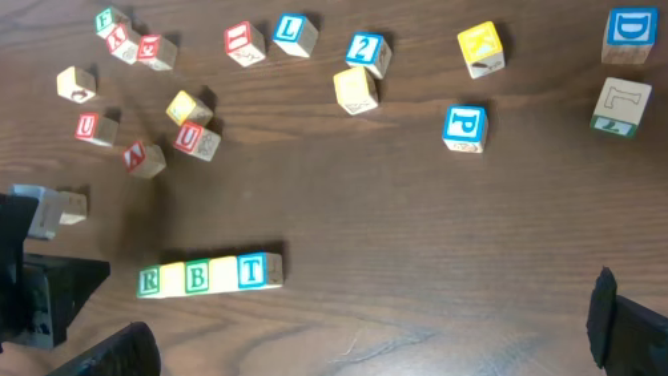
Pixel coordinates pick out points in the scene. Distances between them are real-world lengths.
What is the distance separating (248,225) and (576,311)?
300 millimetres

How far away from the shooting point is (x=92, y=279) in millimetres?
432

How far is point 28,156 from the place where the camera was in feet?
2.003

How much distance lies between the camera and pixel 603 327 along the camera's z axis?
86 mm

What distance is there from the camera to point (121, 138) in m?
0.542

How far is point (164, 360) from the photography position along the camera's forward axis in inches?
17.49

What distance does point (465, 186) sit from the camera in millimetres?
356

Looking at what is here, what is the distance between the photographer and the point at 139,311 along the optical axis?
0.472 m

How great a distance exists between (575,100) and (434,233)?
15.7 centimetres

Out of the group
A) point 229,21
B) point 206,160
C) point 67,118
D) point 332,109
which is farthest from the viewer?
point 67,118

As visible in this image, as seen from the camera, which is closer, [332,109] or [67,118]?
[332,109]

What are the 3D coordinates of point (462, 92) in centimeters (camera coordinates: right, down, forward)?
(11.4, -8.5, 37.4)

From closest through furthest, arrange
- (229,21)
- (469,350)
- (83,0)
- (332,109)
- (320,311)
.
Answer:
(469,350) → (320,311) → (332,109) → (229,21) → (83,0)

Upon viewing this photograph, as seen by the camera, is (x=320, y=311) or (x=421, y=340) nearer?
(x=421, y=340)

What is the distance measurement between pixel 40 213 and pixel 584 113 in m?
0.447

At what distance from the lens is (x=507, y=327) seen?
320 millimetres

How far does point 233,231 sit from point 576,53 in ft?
1.159

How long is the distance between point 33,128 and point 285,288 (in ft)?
1.514

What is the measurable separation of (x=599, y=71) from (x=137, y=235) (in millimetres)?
485

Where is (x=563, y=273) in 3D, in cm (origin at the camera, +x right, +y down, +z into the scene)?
(17.2, 6.4, 31.1)

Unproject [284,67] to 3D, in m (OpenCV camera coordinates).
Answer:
(-0.052, -0.128, 0.462)

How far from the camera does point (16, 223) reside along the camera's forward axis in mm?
358

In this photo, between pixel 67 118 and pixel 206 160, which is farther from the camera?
pixel 67 118
